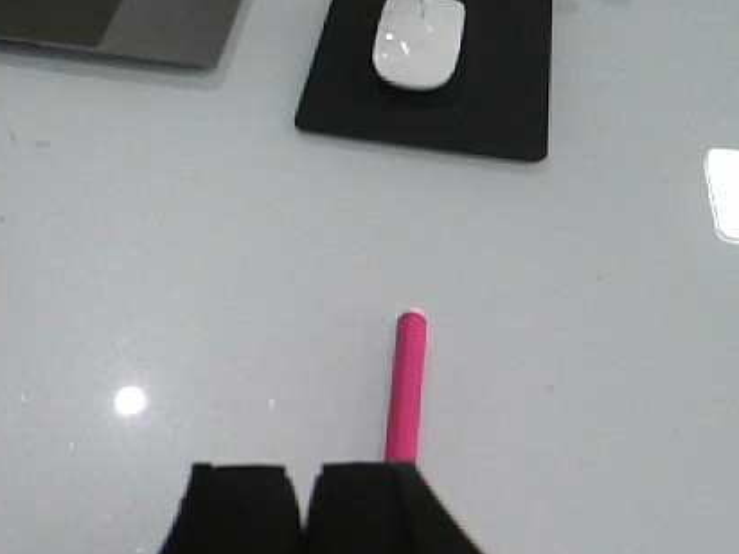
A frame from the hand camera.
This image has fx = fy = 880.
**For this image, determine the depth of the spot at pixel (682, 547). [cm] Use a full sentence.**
The spot at pixel (682, 547) has a depth from the camera of 41 cm.

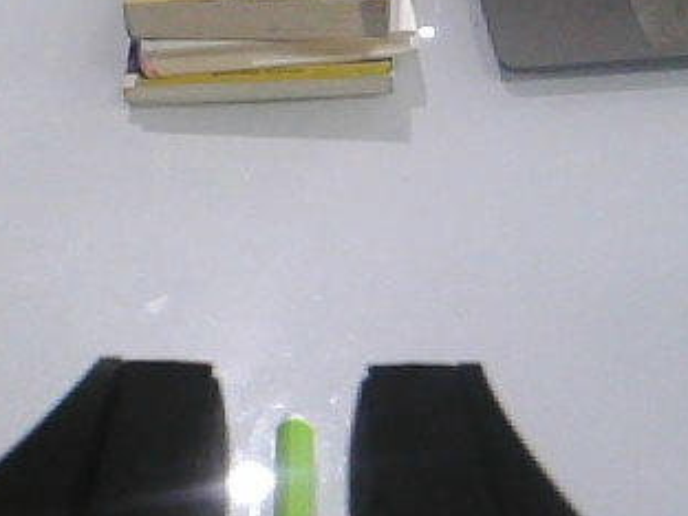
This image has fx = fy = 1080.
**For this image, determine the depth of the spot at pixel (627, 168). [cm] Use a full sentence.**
The spot at pixel (627, 168) has a depth from the camera of 57 cm.

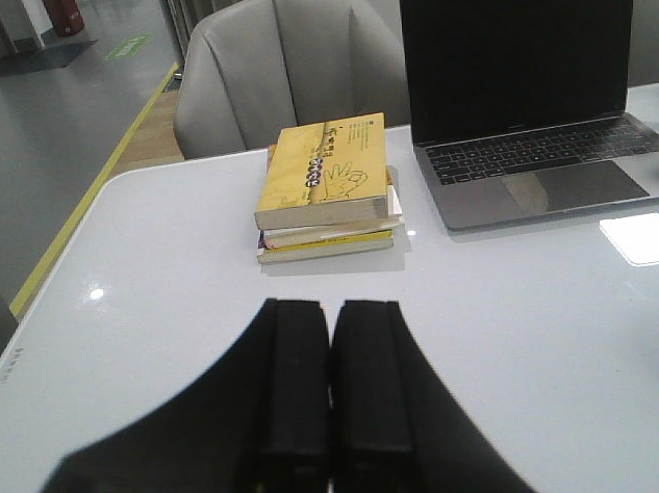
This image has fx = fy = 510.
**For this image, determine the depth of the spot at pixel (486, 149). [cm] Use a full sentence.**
The spot at pixel (486, 149) has a depth from the camera of 69 cm.

